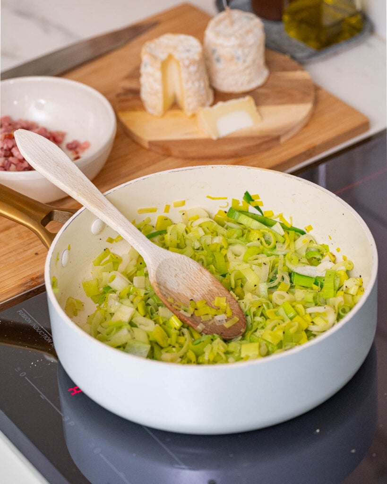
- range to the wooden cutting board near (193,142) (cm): 101.7
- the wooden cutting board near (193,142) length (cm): 18.8
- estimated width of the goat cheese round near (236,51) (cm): 6.0
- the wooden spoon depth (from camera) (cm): 81.8
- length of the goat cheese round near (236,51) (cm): 8.4
